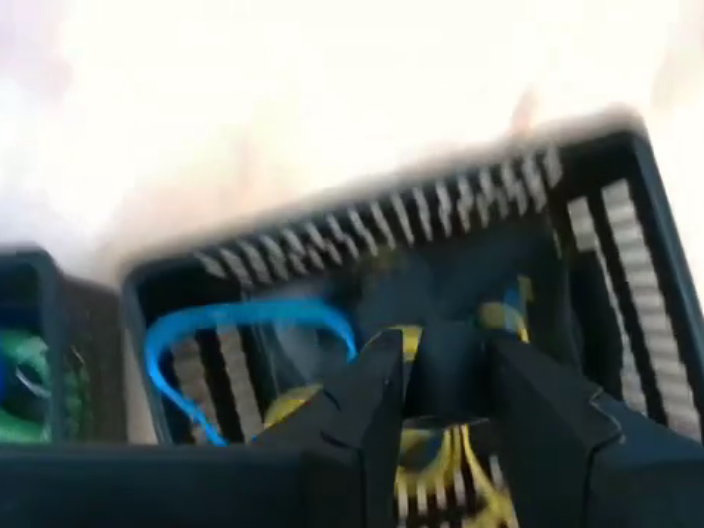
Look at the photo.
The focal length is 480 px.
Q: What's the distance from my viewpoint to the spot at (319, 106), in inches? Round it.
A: 8 inches
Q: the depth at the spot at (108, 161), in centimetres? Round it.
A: 21 centimetres
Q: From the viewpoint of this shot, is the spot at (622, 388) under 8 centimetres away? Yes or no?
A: No
